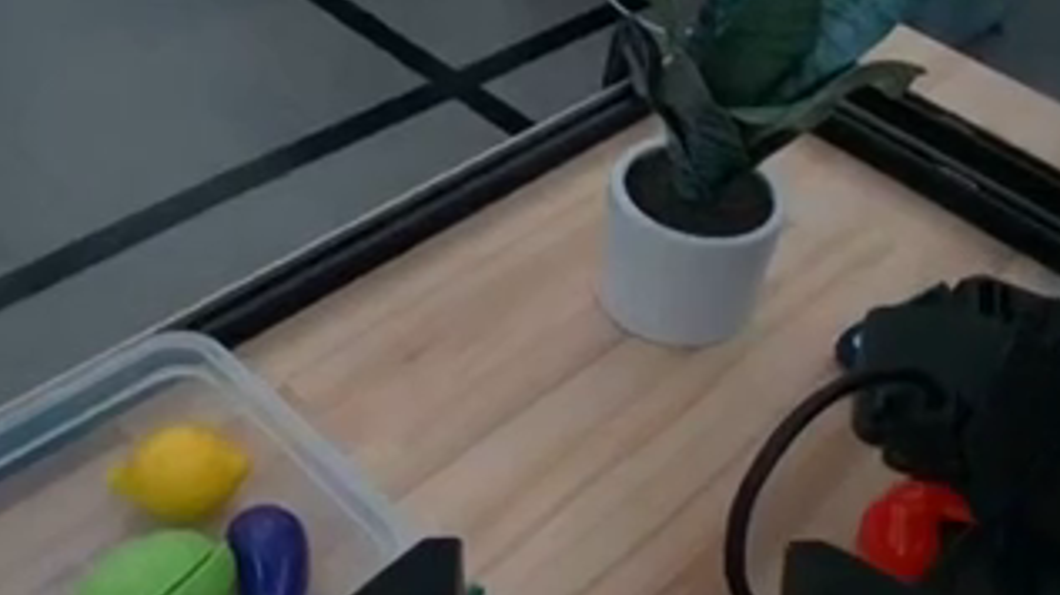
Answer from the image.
Query: From the camera's view, does putting your hand on the left side of the spiky green plant at (x=747, y=71) and pushing move the spiky green plant at (x=747, y=71) toward the yellow lemon at (x=182, y=469)?
Result: no
Query: Compared with the yellow lemon at (x=182, y=469), which side edge of the frame is the spiky green plant at (x=747, y=71) closer to, left or right?
Result: right
